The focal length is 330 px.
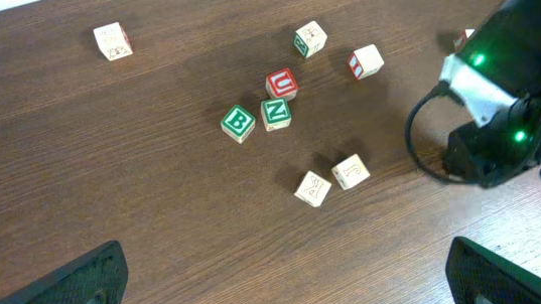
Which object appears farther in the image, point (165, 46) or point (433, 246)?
point (165, 46)

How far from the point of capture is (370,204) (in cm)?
40.1

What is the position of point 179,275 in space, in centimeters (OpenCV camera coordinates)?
(-10.0, 13.7, 37.3)

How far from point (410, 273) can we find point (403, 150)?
0.497ft

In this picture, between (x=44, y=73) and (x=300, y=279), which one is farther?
(x=44, y=73)

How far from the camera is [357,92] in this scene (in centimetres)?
43.4

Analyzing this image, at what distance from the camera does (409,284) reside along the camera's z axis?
383 mm

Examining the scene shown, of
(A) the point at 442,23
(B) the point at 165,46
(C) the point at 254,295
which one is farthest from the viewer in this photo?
(A) the point at 442,23

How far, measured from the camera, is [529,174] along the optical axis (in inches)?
16.55

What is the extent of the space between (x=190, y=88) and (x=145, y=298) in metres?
0.25

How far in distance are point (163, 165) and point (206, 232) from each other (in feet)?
0.31

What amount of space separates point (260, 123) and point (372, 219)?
184mm

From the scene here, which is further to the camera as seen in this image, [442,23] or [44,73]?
[442,23]

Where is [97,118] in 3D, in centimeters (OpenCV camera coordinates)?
(-21.1, -4.2, 40.8)

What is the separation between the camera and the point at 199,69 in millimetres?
429

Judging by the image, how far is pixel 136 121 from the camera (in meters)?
0.41

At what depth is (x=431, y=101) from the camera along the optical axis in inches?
17.21

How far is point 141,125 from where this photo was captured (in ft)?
1.34

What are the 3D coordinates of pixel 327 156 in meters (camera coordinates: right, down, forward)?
(0.073, 0.006, 0.412)

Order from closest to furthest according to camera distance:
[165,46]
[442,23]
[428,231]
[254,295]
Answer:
[254,295], [428,231], [165,46], [442,23]

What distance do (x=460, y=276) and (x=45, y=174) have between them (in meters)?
0.43

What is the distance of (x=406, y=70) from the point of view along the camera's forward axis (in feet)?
1.46

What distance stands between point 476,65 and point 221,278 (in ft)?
1.08
